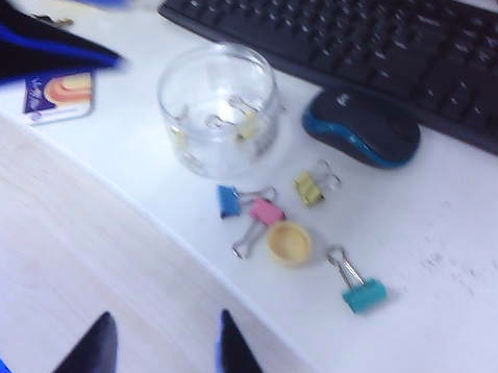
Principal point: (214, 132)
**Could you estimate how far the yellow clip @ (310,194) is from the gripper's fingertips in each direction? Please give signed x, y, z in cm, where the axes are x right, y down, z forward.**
[8.6, 1.2, 28.2]

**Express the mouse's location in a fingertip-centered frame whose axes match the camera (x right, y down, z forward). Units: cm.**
[12.8, -4.4, 28.7]

